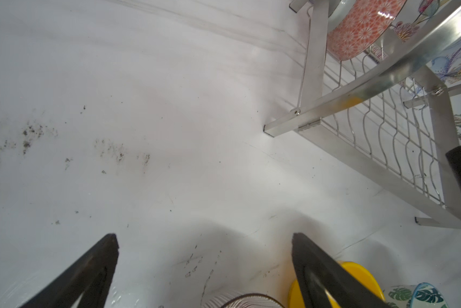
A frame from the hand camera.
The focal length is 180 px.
fingertips to the coral patterned bowl at (381, 0) along approach axis - 20.7 cm.
the dish rack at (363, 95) distance (gripper tips) - 17.4 cm.
Tool tip up/down in camera frame to the coral patterned bowl at (381, 0) - Up.
the coral patterned bowl at (381, 0) sideways distance from gripper - 21.4 cm right.
